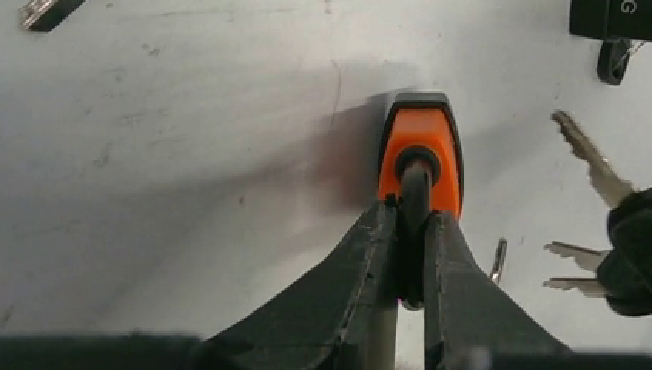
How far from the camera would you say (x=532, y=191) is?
28.7 centimetres

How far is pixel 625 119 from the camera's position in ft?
1.151

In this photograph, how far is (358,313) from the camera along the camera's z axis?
0.288 ft

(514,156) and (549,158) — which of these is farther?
(549,158)

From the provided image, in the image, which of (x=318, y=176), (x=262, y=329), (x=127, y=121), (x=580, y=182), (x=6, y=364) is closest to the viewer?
(x=6, y=364)

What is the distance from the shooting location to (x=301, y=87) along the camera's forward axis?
171 millimetres

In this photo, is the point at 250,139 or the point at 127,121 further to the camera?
the point at 250,139

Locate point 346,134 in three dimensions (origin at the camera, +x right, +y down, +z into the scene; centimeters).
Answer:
(0.6, -1.4, 18.8)

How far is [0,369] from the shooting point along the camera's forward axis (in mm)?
37

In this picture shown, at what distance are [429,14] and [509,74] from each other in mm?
60

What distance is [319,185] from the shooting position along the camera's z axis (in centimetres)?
18.7

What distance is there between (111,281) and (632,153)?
32.6 centimetres

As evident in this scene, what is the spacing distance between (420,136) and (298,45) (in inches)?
1.48

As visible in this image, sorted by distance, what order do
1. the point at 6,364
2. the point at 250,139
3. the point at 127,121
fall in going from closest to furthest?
the point at 6,364, the point at 127,121, the point at 250,139

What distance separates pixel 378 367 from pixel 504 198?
0.197 metres

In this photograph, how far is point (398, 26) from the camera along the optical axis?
0.627ft

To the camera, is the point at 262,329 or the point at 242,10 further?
the point at 242,10

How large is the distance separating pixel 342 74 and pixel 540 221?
6.40 inches

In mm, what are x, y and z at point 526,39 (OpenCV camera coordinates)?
(78, -56, 247)

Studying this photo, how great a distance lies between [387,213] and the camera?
135 mm

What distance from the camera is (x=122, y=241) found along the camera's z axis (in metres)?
0.148

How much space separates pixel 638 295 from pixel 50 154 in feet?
0.499

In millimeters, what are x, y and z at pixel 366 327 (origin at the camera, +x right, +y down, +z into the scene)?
(5, 18, 85)
